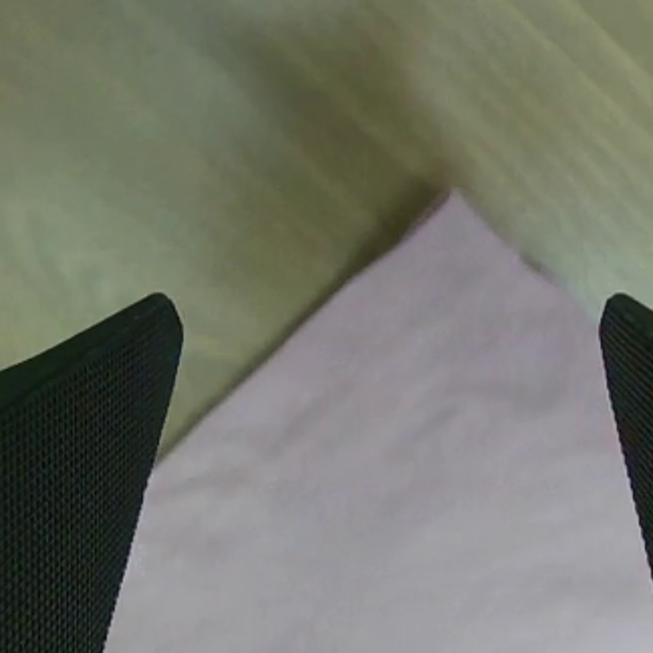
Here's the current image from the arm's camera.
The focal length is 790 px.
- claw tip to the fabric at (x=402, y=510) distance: 10.2 centimetres
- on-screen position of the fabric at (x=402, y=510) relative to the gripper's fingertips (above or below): below
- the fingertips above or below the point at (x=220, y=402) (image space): above
